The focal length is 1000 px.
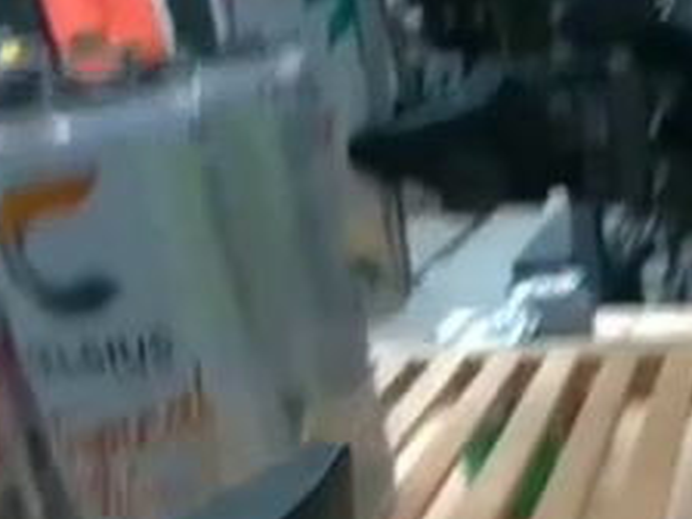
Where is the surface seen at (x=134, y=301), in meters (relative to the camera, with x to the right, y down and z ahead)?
(-0.046, 0.010, 0.240)

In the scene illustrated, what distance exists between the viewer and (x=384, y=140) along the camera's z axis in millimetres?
382

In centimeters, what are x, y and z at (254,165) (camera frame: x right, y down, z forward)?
(-2.3, -2.5, 28.7)

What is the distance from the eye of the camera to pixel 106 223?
235mm

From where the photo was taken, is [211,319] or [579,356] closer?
[211,319]

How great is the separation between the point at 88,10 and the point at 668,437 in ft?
17.719

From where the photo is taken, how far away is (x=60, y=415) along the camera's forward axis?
0.823 feet

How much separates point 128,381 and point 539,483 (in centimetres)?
16.7

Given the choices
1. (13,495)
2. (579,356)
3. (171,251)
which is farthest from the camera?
(579,356)

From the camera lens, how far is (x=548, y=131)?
397mm

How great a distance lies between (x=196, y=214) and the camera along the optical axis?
0.244 metres

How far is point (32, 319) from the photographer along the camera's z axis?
0.244m

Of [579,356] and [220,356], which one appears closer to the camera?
[220,356]

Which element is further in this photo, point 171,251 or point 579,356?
point 579,356

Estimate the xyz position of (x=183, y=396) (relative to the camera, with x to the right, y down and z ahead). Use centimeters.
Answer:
(-3.7, 3.3, 24.7)

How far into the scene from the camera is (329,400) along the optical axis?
0.310 metres

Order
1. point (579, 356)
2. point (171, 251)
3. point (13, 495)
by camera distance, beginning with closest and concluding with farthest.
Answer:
1. point (171, 251)
2. point (13, 495)
3. point (579, 356)

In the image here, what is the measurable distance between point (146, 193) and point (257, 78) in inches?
2.50

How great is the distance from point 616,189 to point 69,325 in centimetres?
23.2

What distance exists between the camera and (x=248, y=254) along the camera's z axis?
267mm

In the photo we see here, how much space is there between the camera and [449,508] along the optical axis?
1.110 ft

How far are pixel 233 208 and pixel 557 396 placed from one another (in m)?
0.193

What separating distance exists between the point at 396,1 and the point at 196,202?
226 mm
